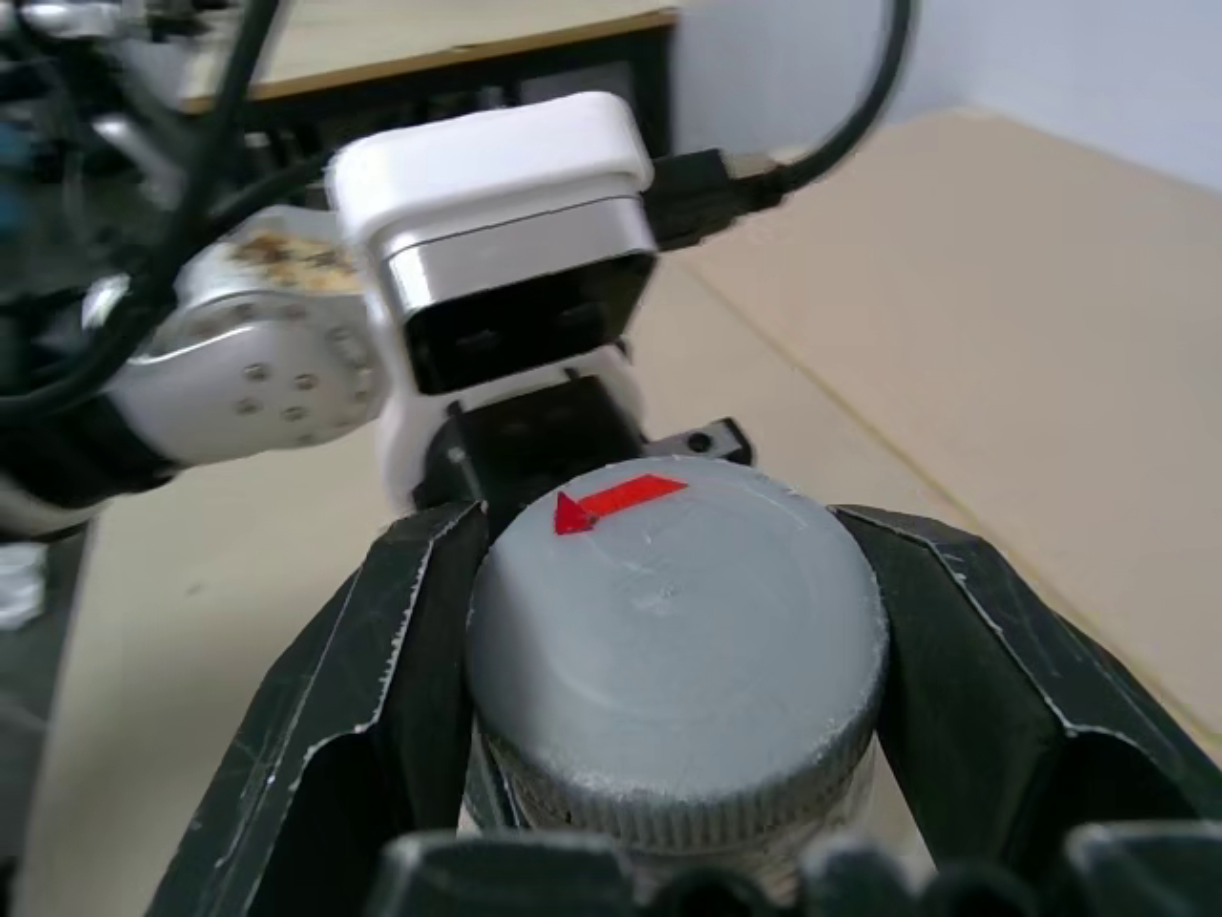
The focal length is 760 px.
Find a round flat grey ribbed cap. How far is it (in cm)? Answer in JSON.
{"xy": [678, 642], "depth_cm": 8.0}
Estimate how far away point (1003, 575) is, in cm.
7.2
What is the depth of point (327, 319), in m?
0.205
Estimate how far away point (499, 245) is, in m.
0.117
